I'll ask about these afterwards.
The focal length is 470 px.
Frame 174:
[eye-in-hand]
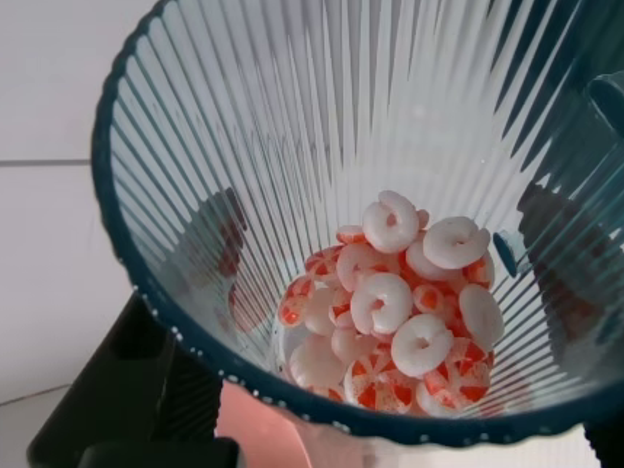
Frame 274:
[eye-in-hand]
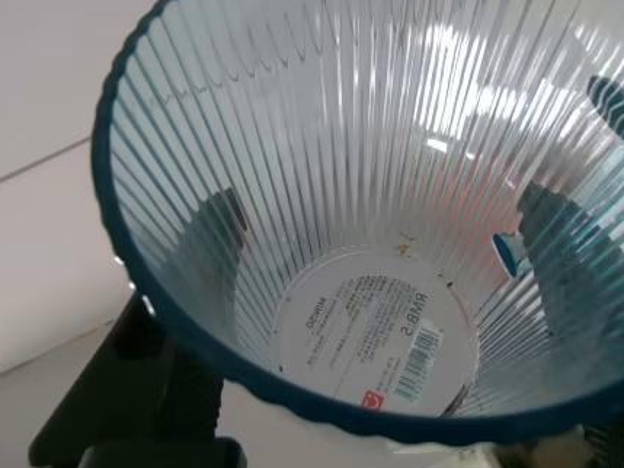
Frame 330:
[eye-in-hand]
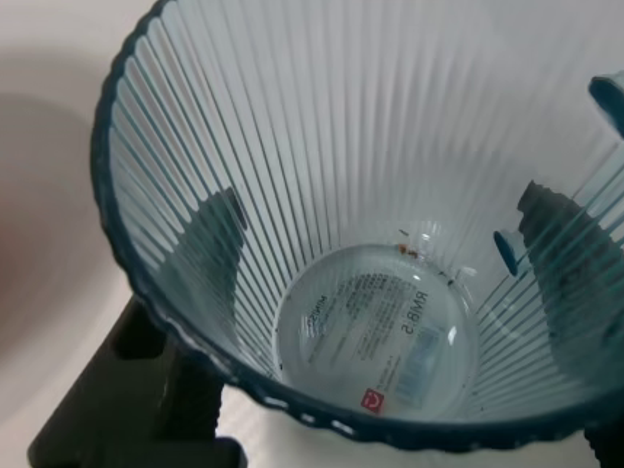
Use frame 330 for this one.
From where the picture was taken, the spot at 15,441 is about 0.152 metres away.
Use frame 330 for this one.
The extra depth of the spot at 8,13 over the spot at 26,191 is 0.052 metres.
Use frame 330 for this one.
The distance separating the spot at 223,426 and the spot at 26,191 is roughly 0.125 metres.
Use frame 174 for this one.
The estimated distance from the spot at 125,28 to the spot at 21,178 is 0.146 metres.
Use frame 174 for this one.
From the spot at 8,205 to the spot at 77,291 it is 0.148 metres.
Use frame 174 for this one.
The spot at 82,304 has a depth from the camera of 0.522 metres.
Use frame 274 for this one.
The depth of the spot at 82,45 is 0.411 metres.
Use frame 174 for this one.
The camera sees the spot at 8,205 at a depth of 0.378 metres.
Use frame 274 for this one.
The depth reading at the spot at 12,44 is 0.412 metres.
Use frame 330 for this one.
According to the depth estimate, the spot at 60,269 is 0.177 metres from the camera.
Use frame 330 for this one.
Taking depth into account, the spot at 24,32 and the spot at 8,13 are 0.019 metres apart.
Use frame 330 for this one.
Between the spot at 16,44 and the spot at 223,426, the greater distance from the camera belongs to the spot at 16,44.
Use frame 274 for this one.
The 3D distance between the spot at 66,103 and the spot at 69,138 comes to 0.036 metres.
